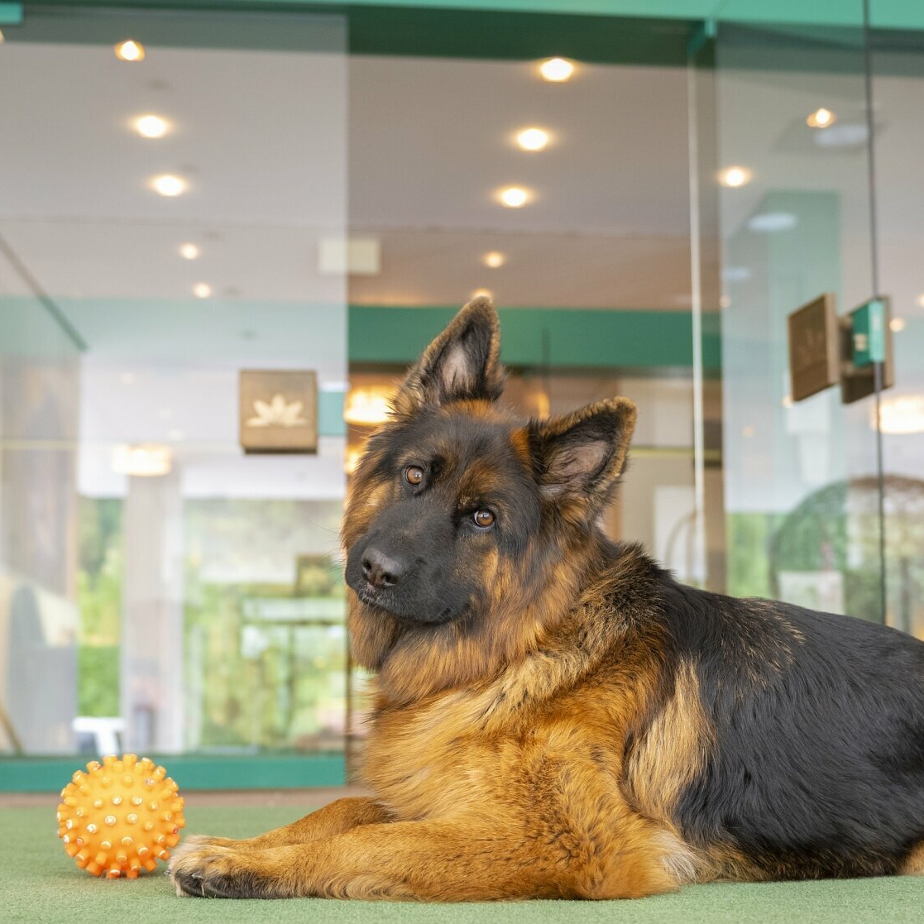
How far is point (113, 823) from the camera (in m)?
2.332
